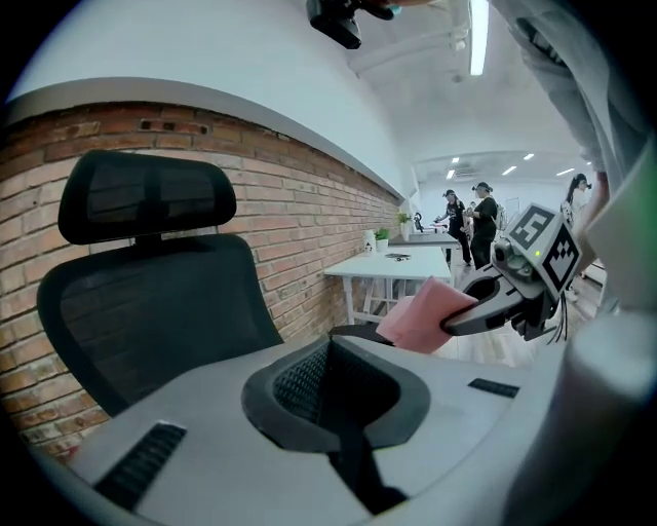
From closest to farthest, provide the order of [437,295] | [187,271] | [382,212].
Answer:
1. [437,295]
2. [187,271]
3. [382,212]

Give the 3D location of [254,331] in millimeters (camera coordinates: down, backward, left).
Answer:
(202, -396, 219)

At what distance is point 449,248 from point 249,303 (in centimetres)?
186.3

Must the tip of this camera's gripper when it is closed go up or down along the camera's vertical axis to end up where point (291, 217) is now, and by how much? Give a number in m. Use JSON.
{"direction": "up", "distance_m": 0.263}

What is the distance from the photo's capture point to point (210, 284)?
1.110 feet

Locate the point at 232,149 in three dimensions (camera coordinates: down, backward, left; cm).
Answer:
(-42.4, -44.9, 36.9)

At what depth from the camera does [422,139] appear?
249.4 centimetres

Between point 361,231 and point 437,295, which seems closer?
point 437,295

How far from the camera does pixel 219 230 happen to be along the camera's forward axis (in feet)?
1.443

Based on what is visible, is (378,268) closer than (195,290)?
No

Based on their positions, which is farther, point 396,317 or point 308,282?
point 308,282

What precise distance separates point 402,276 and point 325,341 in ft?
2.000

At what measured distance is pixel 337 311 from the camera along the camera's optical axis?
3.348 feet

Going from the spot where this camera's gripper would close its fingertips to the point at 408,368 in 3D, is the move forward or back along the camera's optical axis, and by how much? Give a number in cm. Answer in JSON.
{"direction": "back", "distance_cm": 5.2}

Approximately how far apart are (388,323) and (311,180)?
2.799 feet

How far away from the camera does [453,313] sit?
0.155 m

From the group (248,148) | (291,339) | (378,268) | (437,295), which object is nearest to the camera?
(437,295)

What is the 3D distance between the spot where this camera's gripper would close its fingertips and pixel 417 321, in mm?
114

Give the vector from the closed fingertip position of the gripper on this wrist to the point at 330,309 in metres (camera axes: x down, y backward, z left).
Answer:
(0.253, -0.838, 0.009)

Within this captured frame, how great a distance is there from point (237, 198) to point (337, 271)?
23.28 inches

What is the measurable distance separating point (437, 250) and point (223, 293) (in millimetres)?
1310

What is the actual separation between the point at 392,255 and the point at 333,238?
436mm

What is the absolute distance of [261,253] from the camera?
574 mm

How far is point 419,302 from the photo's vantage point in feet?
0.539

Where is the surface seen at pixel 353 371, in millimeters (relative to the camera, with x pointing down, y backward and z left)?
(65, -79, -14)

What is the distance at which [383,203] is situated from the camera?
6.729 ft

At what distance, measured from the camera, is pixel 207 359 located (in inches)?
10.51
